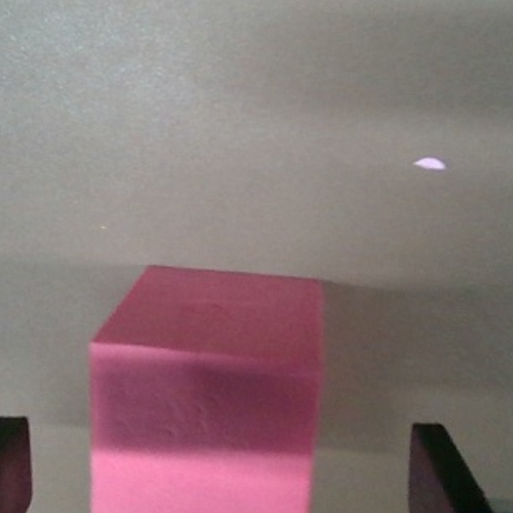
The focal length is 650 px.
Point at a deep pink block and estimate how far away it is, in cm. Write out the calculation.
Location: (207, 358)
Endpoints: (92, 402), (317, 420)
Size in the image = sqrt((317 - 92)^2 + (420 - 402)^2) = 226 px
Physical size ≈ 5.9 cm
Depth = focal length * physical size / size in the image = 650 * 5.9 / 226 = 17.0 cm
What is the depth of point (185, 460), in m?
0.171
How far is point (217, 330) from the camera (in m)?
0.177
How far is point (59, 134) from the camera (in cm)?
21.3
